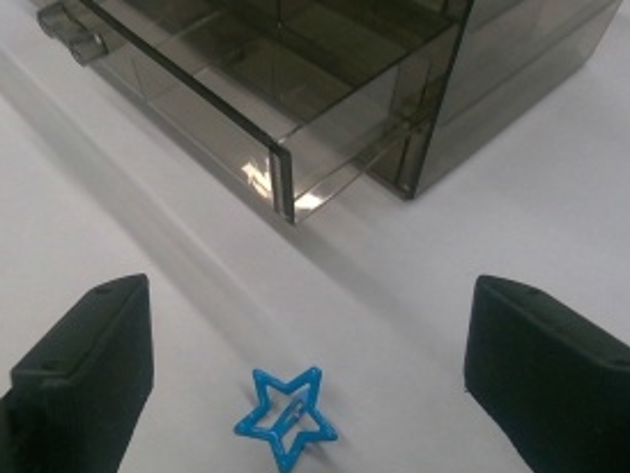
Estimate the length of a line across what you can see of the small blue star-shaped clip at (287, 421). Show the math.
Real size ≈ 2.6 cm
Opposite edges: (237, 423), (324, 420)
Size in the image = √((324 - 237)² + (423 - 420)²) = 87 px
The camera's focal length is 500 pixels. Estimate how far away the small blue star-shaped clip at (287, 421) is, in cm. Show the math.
Distance from the camera = focal length · real size / size in the image = 500 · 2.6 / 87 = 14.9 cm
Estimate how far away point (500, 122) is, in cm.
20.7
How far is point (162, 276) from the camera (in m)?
0.183
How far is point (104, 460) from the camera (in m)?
0.074
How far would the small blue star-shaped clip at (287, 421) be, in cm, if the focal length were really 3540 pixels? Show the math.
Distance from the camera = focal length · real size / size in the image = 3540 · 2.6 / 87 = 105.8 cm
